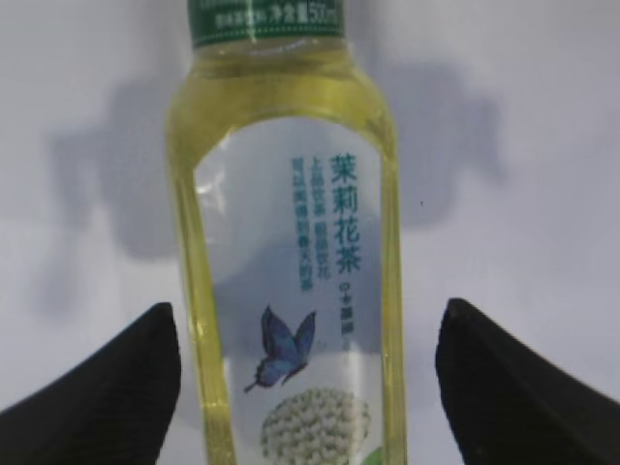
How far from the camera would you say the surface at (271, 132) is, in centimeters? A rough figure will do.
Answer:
10
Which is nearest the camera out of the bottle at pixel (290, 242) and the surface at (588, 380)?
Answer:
bottle at pixel (290, 242)
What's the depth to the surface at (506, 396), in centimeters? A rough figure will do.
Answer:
9
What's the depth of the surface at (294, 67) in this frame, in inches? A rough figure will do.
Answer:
4
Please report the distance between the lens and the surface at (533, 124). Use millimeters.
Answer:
183
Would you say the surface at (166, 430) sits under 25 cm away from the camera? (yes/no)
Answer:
yes
